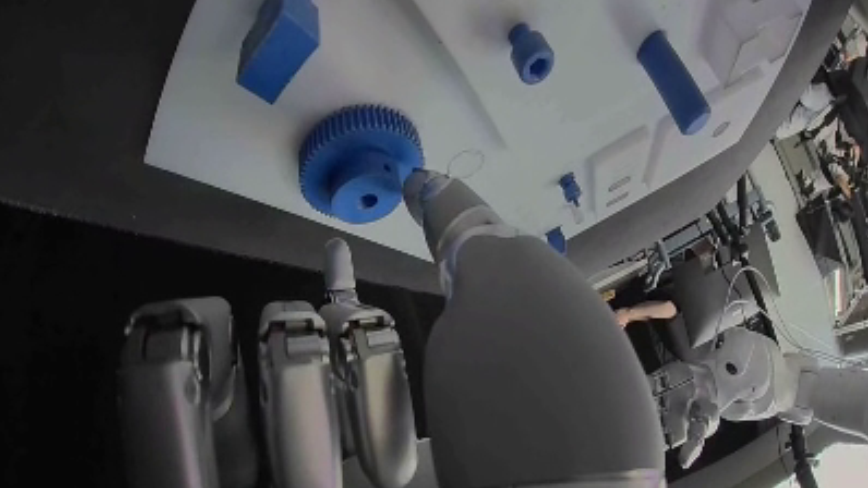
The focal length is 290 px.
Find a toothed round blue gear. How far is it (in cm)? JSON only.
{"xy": [360, 162], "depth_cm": 11.8}
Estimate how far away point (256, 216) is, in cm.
15.6
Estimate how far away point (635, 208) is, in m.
0.338
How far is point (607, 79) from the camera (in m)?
0.110
